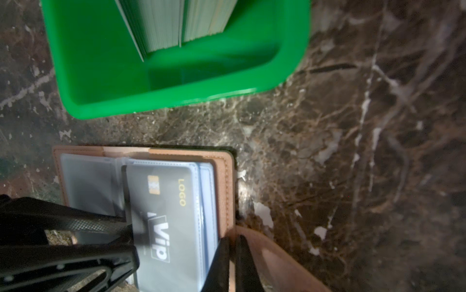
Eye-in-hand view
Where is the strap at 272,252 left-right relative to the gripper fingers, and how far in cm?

2.3 right

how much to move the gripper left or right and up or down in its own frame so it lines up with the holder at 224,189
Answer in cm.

0.3 left, 3.0 up

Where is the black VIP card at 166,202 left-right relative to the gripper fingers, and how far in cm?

3.8 left

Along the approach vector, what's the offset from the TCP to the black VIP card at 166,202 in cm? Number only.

1.4

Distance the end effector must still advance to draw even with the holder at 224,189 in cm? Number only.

1.0

